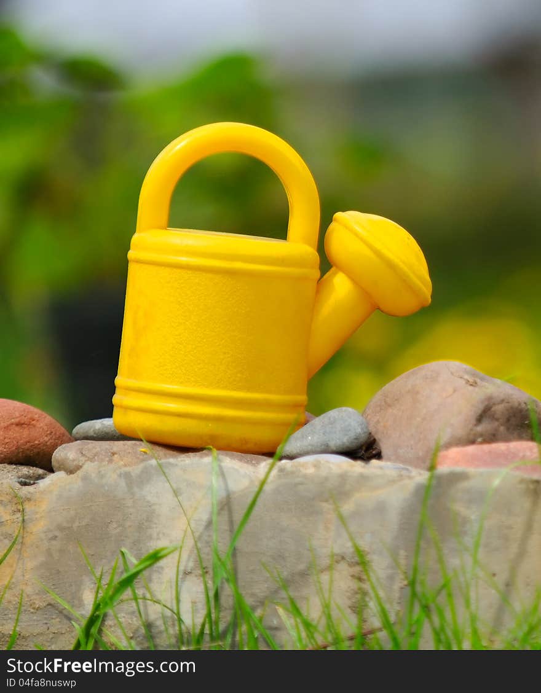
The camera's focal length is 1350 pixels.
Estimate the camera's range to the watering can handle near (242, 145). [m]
0.471m
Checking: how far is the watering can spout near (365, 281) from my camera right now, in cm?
47.4cm
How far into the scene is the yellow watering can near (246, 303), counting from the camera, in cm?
45.6cm
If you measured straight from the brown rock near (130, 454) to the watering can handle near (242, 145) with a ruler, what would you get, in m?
0.114m
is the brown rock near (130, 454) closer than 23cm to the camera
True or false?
false
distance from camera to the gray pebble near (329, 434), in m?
0.456m
